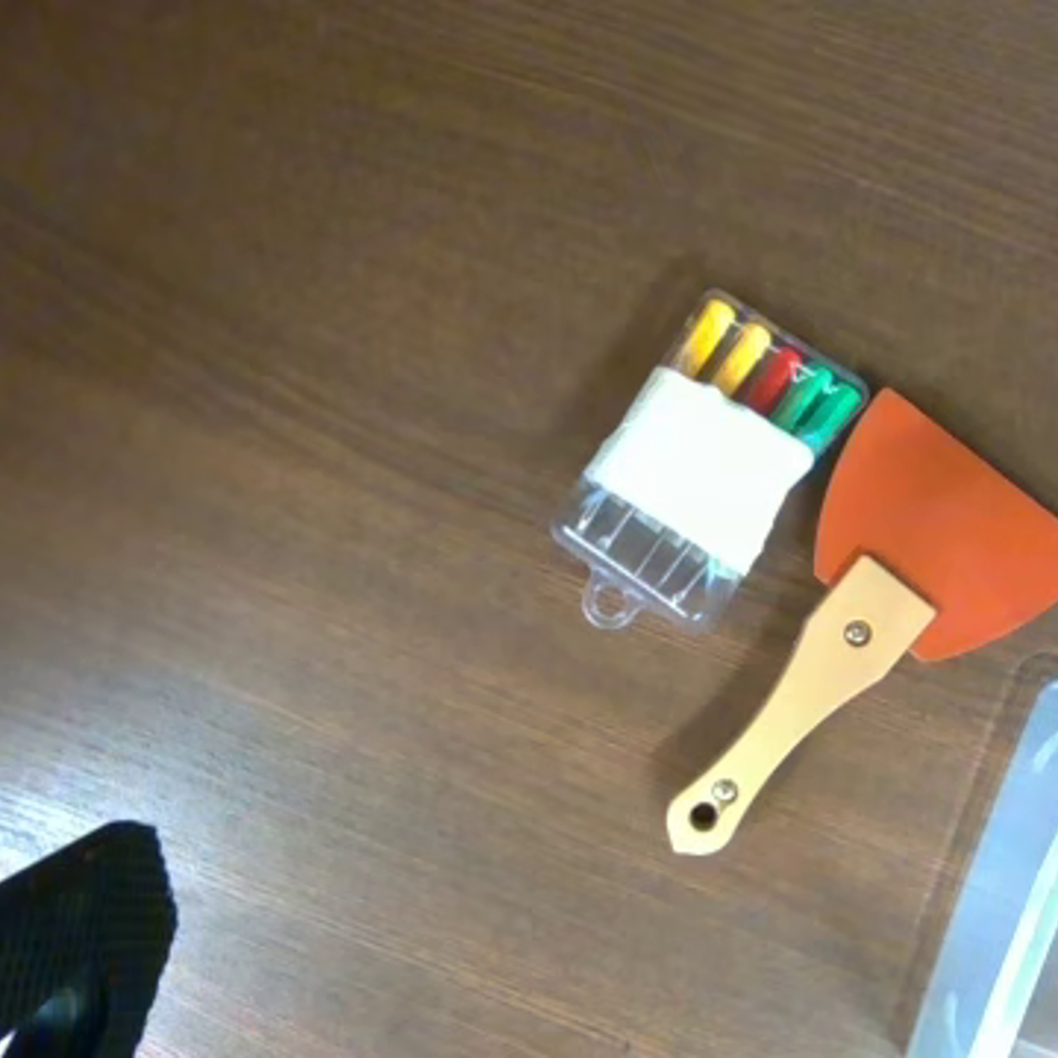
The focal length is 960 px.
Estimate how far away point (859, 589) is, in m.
0.348
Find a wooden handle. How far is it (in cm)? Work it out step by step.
Pixel: (871, 618)
Opposite edges: (677, 850), (901, 582)
Size in pixels = √((901 - 677)² + (850 - 582)²) = 349 px
Real size ≈ 12.9 cm
Distance = focal length · real size / size in pixels = 960 · 12.9 / 349 = 35.5 cm
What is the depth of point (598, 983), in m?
0.372
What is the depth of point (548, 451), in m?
0.378
